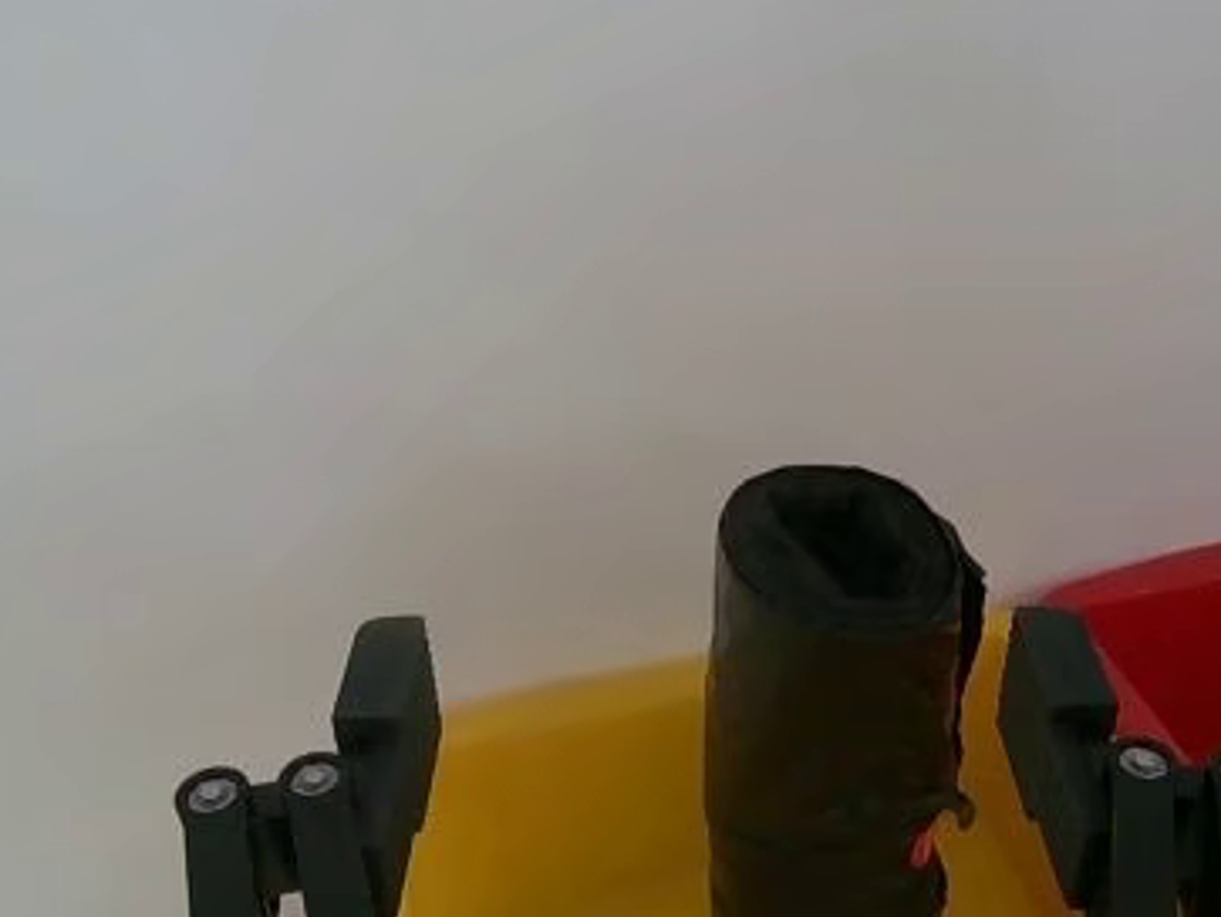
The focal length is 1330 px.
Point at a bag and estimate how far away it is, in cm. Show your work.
Location: (841, 709)
Edges: (705, 696), (964, 712)
Apparent size = sqrt((964 - 705)^2 + (712 - 696)^2) = 259 px
True size: about 4.8 cm
Depth = focal length * true size / apparent size = 1330 * 4.8 / 259 = 24.6 cm
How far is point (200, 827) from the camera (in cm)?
14.6
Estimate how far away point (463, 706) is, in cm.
34.7
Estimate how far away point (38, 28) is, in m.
0.23
